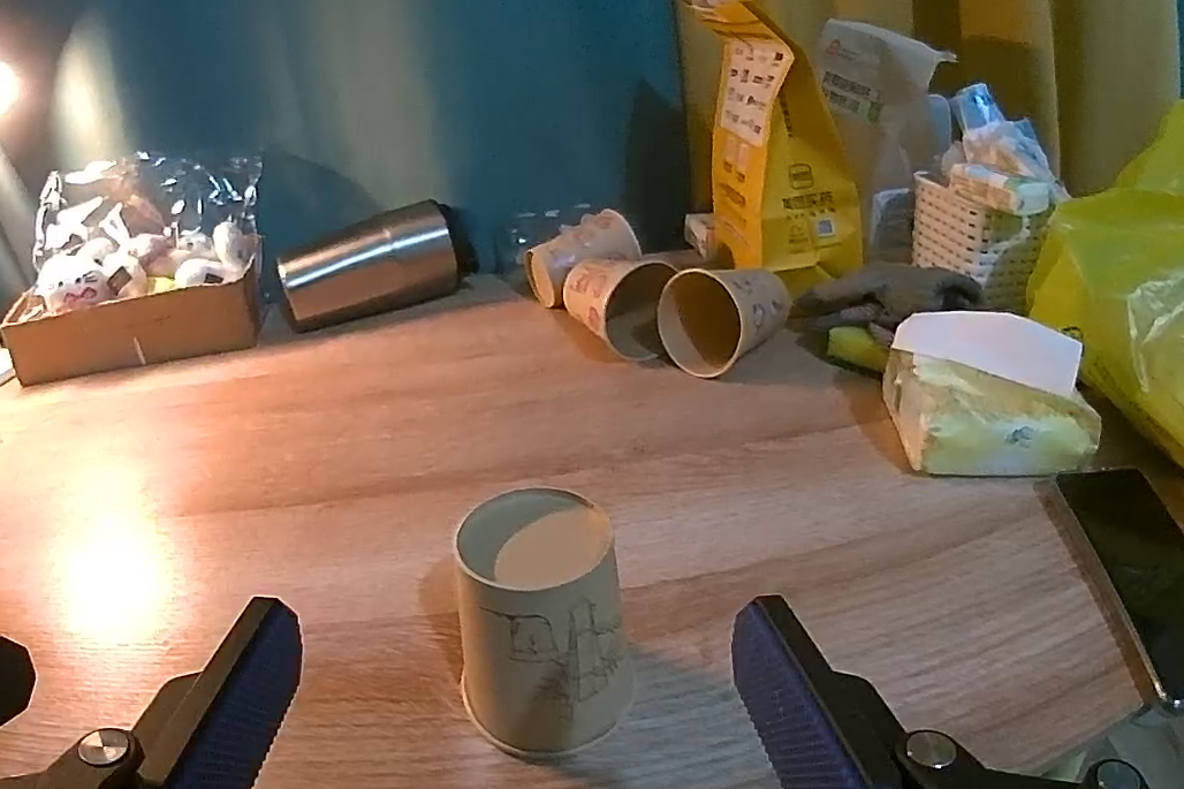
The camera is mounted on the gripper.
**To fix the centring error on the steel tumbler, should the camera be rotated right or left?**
Left.

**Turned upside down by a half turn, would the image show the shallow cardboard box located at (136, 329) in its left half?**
No.

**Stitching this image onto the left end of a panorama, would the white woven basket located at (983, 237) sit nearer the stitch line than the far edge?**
Yes.

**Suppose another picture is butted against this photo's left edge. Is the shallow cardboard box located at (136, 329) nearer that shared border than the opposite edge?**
Yes.

